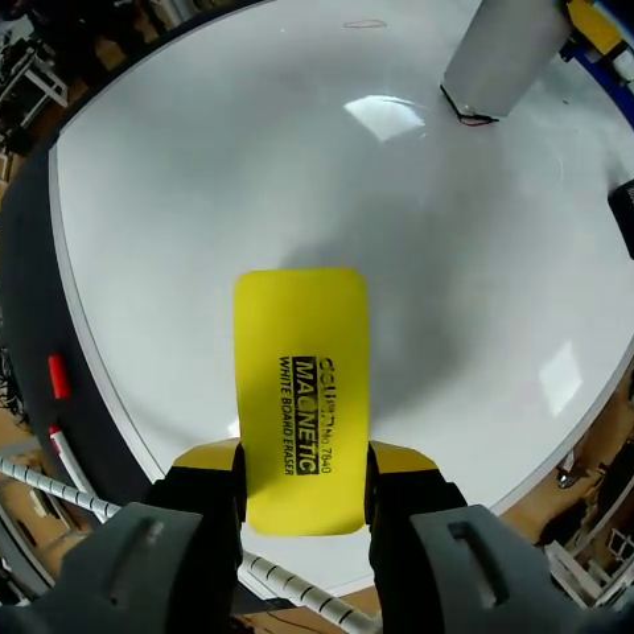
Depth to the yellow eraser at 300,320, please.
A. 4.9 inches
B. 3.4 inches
B. 3.4 inches
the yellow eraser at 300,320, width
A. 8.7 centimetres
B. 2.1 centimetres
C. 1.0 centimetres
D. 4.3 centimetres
D. 4.3 centimetres
